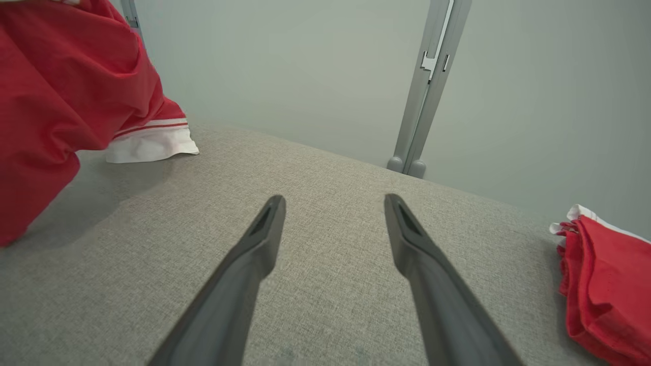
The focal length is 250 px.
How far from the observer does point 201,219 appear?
0.24 meters

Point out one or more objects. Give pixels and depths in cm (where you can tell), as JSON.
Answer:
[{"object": "folded red cloth", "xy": [605, 284]}, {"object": "garment", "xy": [61, 86], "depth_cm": 18.5}, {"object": "grey metal post", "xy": [422, 86], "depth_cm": 55.5}]

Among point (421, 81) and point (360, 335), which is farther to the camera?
point (421, 81)

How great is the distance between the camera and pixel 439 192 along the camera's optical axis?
1.046 feet

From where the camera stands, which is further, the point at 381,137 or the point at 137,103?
the point at 381,137

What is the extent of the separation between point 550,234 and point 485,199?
2.91 inches

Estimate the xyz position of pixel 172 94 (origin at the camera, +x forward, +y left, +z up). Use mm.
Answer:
(908, 555, 322)

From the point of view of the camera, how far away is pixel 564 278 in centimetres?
20.7

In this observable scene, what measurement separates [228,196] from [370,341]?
196 millimetres

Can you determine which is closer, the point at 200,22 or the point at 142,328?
the point at 142,328

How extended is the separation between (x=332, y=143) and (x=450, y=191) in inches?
17.19

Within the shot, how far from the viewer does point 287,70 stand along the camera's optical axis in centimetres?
67.0

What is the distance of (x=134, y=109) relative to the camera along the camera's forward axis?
0.812 ft

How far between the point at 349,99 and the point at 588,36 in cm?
45.5

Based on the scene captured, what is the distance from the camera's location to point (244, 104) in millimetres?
790

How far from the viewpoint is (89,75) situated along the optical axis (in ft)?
0.64

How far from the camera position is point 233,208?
10.23 inches

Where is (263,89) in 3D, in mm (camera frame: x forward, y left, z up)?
(730, 177, 271)
